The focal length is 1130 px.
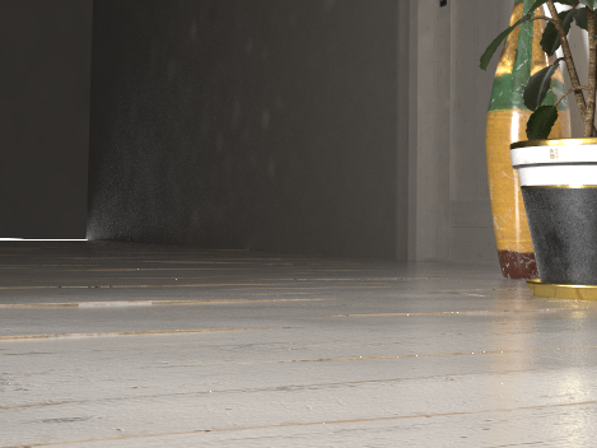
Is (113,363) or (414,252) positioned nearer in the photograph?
(113,363)

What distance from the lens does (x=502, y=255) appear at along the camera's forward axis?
281cm

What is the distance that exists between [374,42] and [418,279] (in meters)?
1.86

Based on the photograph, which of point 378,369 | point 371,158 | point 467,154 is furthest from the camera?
point 371,158

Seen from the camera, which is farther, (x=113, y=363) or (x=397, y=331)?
(x=397, y=331)

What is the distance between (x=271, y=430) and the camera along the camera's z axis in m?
0.74

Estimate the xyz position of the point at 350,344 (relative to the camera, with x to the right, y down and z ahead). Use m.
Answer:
(0.06, 0.13, 1.27)

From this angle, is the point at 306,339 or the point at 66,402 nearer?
the point at 66,402

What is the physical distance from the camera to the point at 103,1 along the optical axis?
7984 mm

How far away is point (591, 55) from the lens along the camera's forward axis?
86.4 inches

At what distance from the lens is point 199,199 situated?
20.3ft

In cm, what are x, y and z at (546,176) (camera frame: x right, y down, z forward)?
(46, -9, 208)

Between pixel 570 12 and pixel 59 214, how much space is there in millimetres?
6359

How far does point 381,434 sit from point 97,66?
762 cm

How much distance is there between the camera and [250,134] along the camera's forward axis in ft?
18.3

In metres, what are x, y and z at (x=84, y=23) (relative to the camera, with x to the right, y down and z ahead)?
(-1.57, -1.48, 8.25)

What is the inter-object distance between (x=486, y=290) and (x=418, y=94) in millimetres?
2015

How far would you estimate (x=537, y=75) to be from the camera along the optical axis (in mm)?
2327

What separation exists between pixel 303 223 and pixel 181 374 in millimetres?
4024

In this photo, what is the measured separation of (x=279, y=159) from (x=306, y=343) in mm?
4008

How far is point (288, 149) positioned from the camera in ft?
17.0

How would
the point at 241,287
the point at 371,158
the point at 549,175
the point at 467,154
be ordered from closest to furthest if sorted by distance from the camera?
1. the point at 549,175
2. the point at 241,287
3. the point at 467,154
4. the point at 371,158

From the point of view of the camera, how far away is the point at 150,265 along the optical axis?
3477 millimetres
